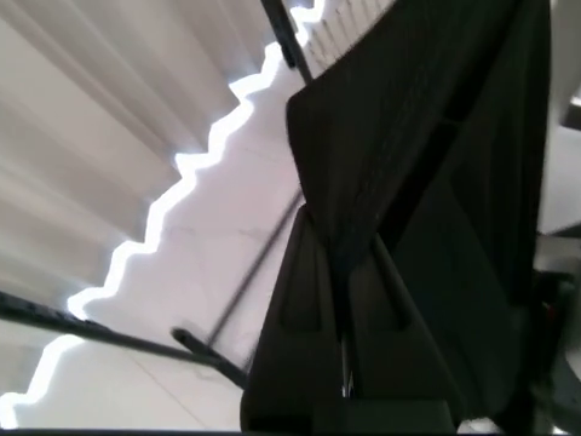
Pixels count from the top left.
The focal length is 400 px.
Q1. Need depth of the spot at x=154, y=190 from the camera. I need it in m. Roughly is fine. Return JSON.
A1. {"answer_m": 1.4}

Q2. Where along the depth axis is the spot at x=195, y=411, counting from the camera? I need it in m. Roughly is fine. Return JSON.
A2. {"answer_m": 1.1}

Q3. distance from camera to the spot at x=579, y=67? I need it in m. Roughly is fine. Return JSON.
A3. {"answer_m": 1.2}

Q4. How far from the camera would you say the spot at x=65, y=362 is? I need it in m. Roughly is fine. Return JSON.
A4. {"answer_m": 1.3}

